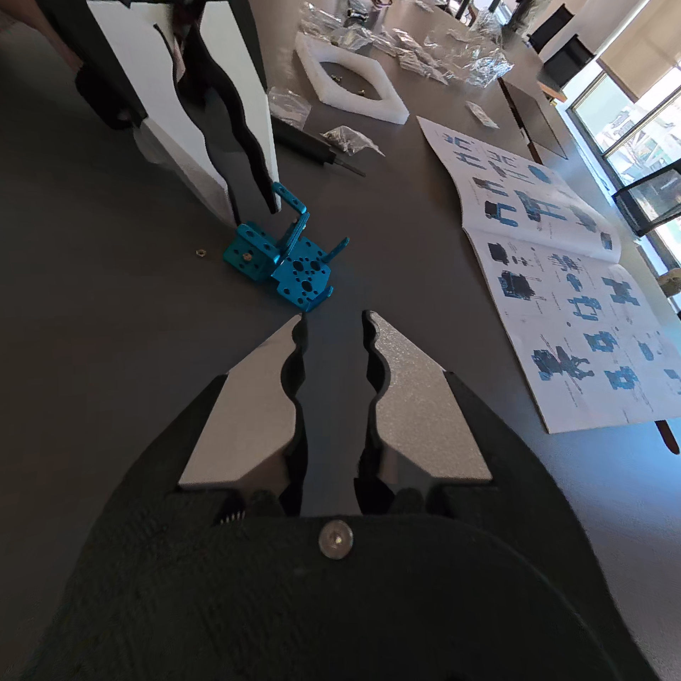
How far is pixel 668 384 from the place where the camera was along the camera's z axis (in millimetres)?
306

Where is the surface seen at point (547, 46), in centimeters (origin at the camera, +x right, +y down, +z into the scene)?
(307.4, -435.2, 423.6)

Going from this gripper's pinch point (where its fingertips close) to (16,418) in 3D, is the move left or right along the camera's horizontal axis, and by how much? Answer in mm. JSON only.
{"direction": "left", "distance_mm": 127}

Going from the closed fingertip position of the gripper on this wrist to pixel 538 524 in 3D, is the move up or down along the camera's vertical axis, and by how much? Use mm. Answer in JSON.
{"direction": "down", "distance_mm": 49}

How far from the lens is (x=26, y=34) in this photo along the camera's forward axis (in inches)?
8.01

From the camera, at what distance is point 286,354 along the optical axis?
0.102 m

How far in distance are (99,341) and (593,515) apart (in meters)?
0.315

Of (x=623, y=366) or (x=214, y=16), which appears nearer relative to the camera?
(x=214, y=16)

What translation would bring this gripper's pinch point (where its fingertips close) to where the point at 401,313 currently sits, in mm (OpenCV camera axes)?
(47, -8, 62)

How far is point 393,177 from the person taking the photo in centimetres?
29.6

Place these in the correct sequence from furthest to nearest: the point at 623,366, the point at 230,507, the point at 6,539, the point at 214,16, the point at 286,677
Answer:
the point at 623,366, the point at 214,16, the point at 6,539, the point at 230,507, the point at 286,677

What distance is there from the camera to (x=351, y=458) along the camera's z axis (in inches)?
6.05

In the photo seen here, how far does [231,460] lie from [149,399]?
0.297 ft

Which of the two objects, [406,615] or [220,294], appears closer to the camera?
[406,615]

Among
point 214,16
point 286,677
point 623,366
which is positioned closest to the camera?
point 286,677

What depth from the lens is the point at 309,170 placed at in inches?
9.86

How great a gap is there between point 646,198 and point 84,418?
3.221 metres

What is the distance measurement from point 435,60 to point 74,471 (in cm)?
73.2

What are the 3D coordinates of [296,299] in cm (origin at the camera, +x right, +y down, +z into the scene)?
(-2.7, -2.5, 17.5)

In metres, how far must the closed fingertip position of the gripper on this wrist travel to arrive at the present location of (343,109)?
0.295

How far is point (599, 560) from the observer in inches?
7.11

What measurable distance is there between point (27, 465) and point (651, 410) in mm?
449

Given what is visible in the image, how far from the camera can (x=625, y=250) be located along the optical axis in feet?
1.453

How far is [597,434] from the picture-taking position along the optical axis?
0.761 feet

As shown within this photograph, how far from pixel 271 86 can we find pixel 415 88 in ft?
0.856

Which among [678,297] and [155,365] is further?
[678,297]

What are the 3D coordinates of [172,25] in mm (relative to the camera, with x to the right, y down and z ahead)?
(-92, -172, 156)
